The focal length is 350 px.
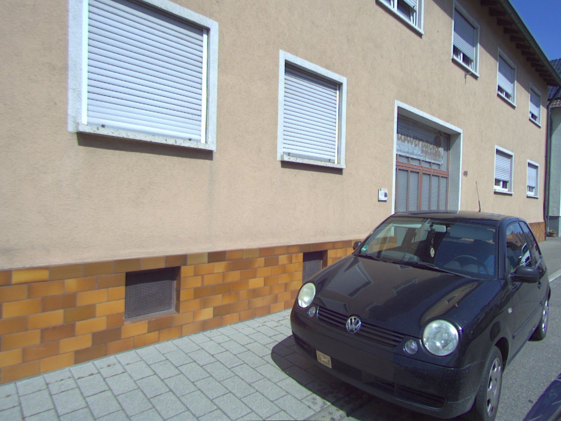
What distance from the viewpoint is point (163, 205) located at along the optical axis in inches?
142

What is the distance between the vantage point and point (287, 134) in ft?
15.9

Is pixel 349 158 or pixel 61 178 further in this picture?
pixel 349 158

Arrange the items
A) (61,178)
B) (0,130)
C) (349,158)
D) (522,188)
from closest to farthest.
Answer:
(0,130) → (61,178) → (349,158) → (522,188)

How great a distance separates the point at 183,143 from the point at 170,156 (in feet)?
0.60

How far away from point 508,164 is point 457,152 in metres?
4.29

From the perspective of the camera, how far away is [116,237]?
3.30 meters

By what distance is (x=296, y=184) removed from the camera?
4.86m

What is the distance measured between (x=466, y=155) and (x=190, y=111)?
26.0ft

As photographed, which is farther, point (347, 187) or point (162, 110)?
point (347, 187)

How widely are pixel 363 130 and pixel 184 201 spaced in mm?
3442

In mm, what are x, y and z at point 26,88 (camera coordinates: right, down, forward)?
(-2024, -937, 2799)

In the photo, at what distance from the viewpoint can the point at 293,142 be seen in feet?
16.3

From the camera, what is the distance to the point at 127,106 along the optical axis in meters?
3.36

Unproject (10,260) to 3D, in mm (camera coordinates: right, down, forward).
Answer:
(-2108, 373, 2757)

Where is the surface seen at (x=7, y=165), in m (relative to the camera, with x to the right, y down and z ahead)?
(-2.12, -0.34, 2.74)

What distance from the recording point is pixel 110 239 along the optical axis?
3282mm

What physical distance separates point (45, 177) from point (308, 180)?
3.17m

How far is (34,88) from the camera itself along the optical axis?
111 inches

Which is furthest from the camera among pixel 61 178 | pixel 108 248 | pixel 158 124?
pixel 158 124

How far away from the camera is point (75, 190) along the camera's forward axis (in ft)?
10.1

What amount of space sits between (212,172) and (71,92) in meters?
1.51

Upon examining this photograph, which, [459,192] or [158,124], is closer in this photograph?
[158,124]
